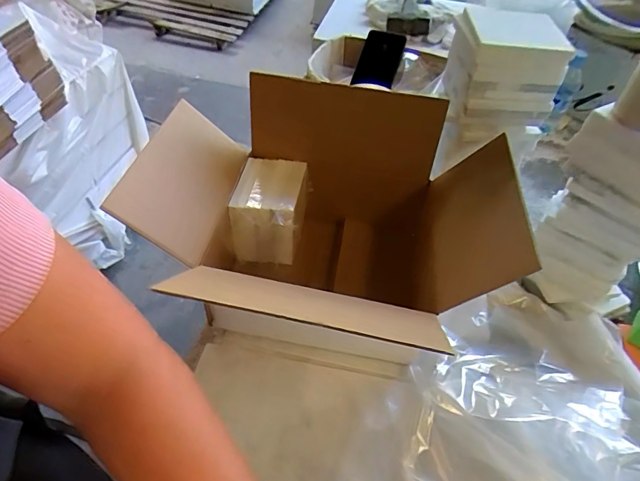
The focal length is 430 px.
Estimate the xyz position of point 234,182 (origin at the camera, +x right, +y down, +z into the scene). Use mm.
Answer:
(-107, -73, 538)

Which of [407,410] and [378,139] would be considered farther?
[378,139]

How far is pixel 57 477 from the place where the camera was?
33.4 cm

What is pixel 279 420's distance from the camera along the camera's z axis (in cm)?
46.2

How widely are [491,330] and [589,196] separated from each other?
179mm

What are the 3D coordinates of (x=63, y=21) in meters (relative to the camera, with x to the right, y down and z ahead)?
(-0.817, -0.698, 1.374)

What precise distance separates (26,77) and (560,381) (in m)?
1.173

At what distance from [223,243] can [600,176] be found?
0.415 metres

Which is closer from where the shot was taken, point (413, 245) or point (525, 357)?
point (525, 357)

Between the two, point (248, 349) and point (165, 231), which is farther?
point (248, 349)

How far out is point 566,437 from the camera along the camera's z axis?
384mm

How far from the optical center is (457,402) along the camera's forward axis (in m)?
0.427

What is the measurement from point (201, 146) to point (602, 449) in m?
0.509

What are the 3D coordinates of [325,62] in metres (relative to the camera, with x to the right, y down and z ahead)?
(0.011, -0.340, 0.823)

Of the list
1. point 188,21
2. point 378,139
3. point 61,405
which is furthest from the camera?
point 188,21

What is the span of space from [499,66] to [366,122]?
17.3 cm

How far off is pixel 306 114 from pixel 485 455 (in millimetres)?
449

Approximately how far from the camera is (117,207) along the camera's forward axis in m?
0.408

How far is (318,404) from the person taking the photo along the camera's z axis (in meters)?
0.475

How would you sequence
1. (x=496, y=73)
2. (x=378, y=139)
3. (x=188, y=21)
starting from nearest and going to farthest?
(x=496, y=73) → (x=378, y=139) → (x=188, y=21)

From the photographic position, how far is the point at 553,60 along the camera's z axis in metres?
0.421

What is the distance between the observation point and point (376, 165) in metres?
0.626

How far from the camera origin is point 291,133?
2.048 feet
